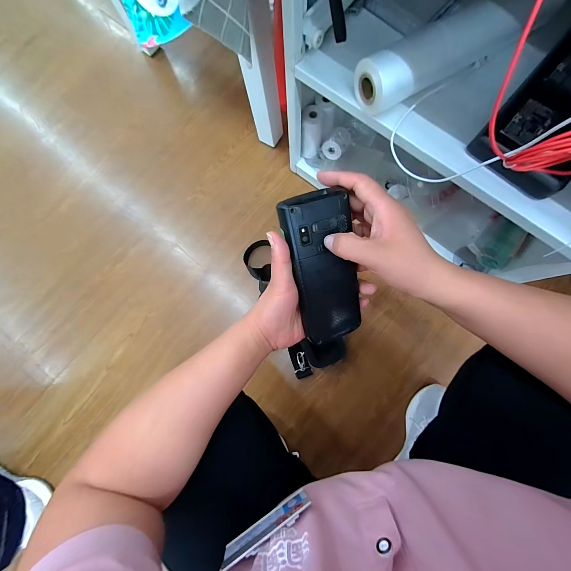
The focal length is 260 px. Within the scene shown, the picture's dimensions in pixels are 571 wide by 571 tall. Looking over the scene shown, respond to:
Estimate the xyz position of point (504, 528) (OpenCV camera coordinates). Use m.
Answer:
(0.145, 0.161, 0.172)

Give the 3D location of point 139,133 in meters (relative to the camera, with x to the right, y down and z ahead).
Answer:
(-0.424, -0.441, 0.754)

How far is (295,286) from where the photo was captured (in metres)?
0.26

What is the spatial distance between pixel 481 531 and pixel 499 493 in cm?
3.1

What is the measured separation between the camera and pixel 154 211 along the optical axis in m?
0.71

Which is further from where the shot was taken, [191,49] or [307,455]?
[191,49]

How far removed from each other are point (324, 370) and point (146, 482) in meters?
0.46

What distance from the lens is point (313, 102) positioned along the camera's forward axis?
563 millimetres

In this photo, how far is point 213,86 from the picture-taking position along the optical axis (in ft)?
2.52

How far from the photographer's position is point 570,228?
0.35 metres

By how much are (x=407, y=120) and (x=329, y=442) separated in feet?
2.13

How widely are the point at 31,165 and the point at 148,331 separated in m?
0.63

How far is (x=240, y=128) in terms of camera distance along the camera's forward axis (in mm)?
733

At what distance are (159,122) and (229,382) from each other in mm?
817

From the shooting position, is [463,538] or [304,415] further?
[304,415]

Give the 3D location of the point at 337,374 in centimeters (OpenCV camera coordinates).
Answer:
(12.4, 21.4, 62.2)

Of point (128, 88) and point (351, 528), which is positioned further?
point (128, 88)

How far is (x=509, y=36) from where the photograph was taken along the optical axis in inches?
14.85

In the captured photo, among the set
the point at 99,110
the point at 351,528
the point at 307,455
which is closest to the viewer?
the point at 351,528

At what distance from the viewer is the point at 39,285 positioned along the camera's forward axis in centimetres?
70.9

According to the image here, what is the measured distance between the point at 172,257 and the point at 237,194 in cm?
24.4

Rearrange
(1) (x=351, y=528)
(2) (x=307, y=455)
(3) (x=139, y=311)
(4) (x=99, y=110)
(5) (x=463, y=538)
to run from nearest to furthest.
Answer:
(5) (x=463, y=538) < (1) (x=351, y=528) < (2) (x=307, y=455) < (3) (x=139, y=311) < (4) (x=99, y=110)

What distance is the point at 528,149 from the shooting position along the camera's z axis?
26.5 centimetres
